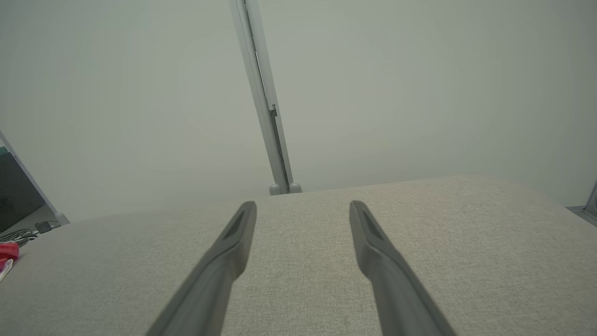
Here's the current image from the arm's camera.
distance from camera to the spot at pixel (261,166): 0.80 m.
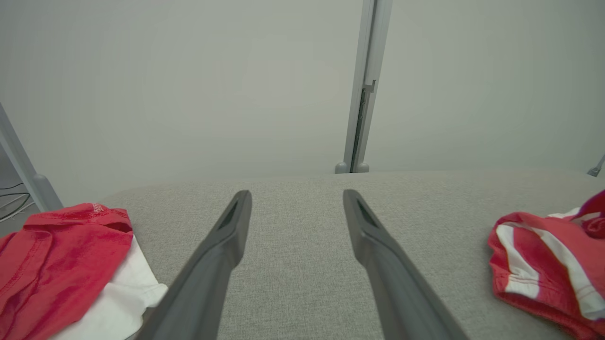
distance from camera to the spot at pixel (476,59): 0.67 m.
